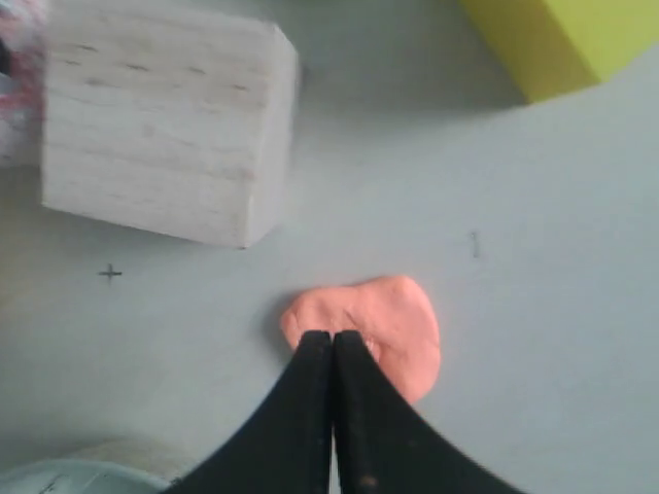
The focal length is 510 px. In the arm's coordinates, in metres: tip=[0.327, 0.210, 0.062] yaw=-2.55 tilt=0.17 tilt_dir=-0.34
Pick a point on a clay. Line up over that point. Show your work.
Clay: pixel (389, 309)
Spot straight below the gripper: (350, 260)
Error right in the image ≈ 0.016 m
Error up in the image ≈ -0.018 m
Image right, in the arm's axes = (cos(yaw), sin(yaw)) = (cos(-2.55), sin(-2.55)) = (-0.830, -0.558)
Image up, in the arm's axes = (-sin(yaw), cos(yaw)) = (0.558, -0.830)
Move = error right × image right + error up × image up = 0.016 × (-0.830, -0.558) + (-0.018) × (0.558, -0.830) = (-0.023, 0.006) m
Target = tip + move = (0.327, 0.210) + (-0.023, 0.006) = (0.304, 0.216) m
Distance to move = √((-0.023)² + 0.006²) = 0.024 m
Lined up before the move (within 0.02 m)? 0.024 ≥ 0.02, so no
